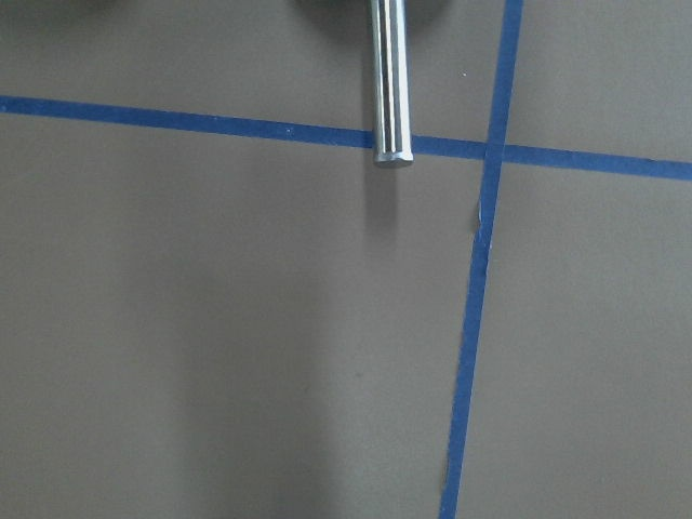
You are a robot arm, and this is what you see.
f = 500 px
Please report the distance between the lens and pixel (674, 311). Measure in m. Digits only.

0.289

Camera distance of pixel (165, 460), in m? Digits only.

0.308

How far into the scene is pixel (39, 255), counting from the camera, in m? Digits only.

0.301

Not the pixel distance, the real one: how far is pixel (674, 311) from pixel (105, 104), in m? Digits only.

0.352

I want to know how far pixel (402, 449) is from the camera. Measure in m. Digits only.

0.302

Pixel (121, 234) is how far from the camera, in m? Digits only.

0.298

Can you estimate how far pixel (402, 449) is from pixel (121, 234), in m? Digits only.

0.212

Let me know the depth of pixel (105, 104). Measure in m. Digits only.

0.292

